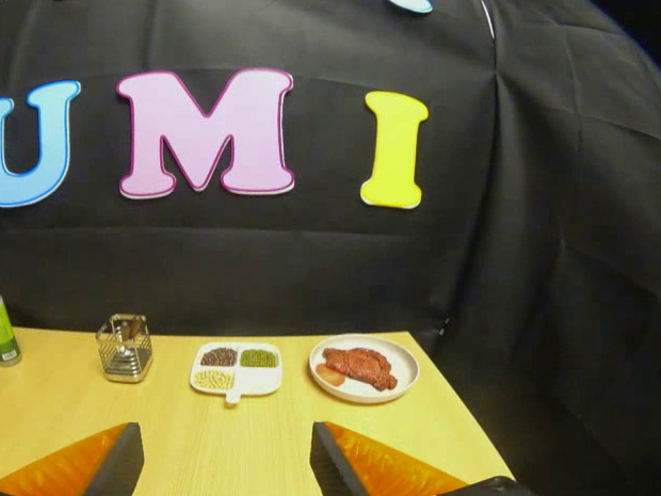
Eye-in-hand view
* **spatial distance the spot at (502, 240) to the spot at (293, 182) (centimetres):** 59
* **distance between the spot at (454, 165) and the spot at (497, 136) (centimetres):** 20
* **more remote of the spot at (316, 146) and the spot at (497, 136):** spot at (497, 136)
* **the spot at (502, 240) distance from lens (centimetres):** 89
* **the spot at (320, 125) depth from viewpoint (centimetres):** 72
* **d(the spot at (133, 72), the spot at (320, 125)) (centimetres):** 42
